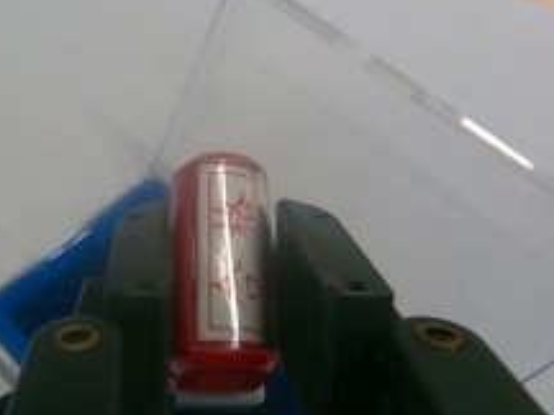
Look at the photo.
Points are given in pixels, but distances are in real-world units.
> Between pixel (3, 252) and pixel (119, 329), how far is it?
151 millimetres.
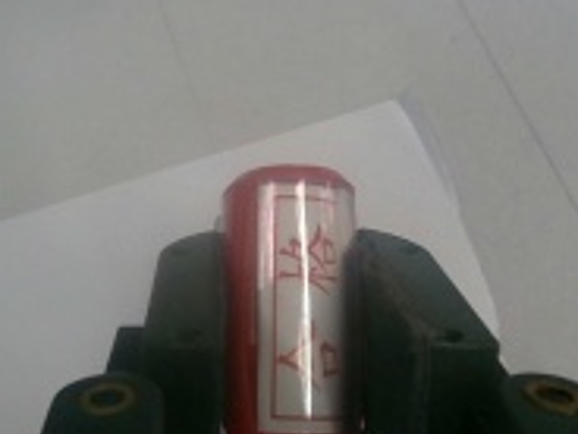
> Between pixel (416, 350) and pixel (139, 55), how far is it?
165 millimetres.
